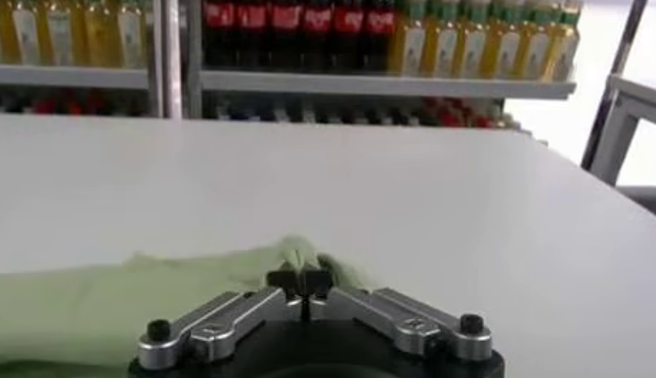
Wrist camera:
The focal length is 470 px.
Input: Less than 0.5 m from the camera: is that where the point at (458, 214) is? Write 1 for yes and 0 for no.
Output: 1
Input: What's the distance to the point at (392, 20) from the camera position?
Output: ~1.045 m
Input: What's the as-the-crow-flies distance from the point at (458, 214) to the point at (329, 81)?
Output: ~0.723 m
